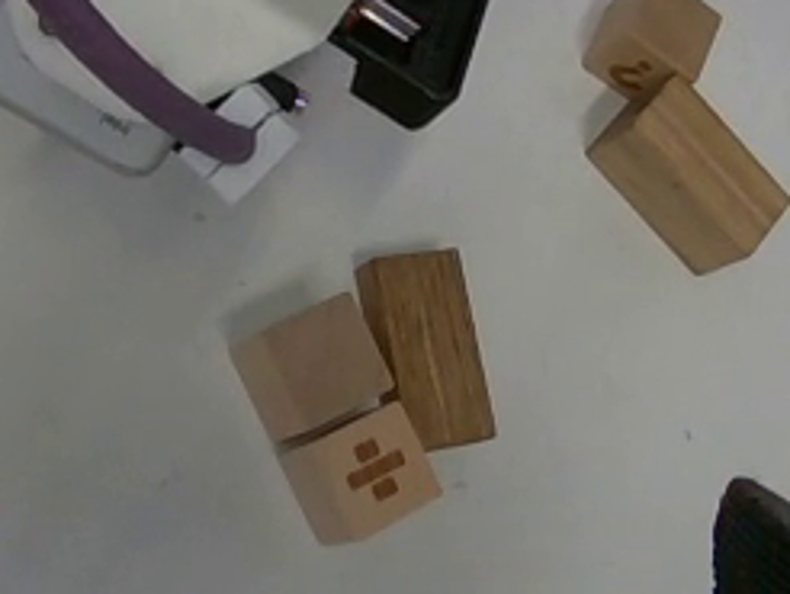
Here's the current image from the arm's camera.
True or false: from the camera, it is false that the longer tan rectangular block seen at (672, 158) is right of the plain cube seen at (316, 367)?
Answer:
False
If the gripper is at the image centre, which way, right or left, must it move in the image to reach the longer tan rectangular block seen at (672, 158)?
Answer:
Right
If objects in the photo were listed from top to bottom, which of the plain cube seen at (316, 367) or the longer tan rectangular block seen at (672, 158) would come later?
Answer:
The plain cube
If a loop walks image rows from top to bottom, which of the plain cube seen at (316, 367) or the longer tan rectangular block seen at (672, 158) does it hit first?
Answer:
The longer tan rectangular block
